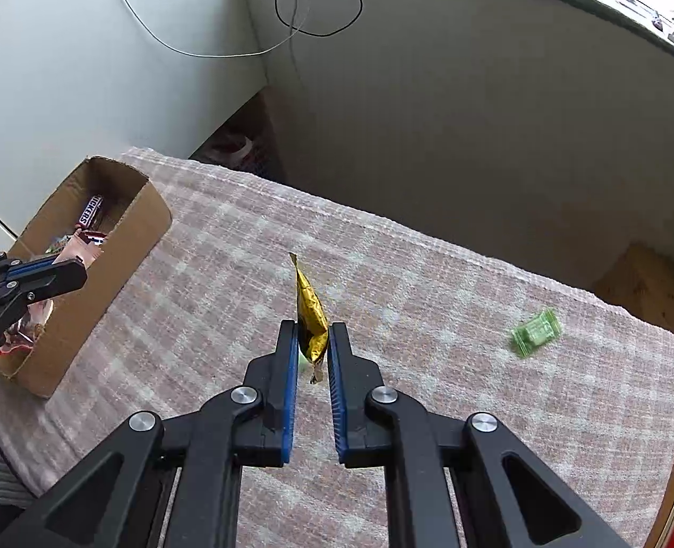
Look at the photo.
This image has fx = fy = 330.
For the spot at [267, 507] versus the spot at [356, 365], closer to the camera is the spot at [356, 365].
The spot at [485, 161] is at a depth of 586 mm.
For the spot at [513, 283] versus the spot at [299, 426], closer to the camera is the spot at [299, 426].
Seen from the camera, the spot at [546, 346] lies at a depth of 229 mm.
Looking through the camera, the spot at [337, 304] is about 265 mm away.
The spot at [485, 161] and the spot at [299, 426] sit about 594 mm from each other.
